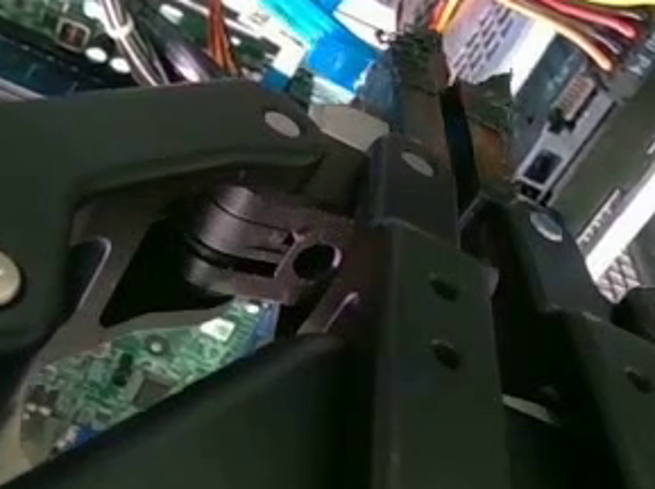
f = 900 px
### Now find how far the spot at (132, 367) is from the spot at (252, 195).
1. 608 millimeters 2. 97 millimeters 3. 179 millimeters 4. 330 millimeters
4

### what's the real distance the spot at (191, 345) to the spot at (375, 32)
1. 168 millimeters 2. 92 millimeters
1

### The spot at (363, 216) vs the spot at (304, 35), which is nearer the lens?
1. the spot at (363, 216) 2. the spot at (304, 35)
1

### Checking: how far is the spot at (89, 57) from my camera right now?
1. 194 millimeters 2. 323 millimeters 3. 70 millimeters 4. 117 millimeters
2

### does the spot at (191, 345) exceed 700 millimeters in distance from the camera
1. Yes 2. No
2

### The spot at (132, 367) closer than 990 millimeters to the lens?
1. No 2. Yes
2

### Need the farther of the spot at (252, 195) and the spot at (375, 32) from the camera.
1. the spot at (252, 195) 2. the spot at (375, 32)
2

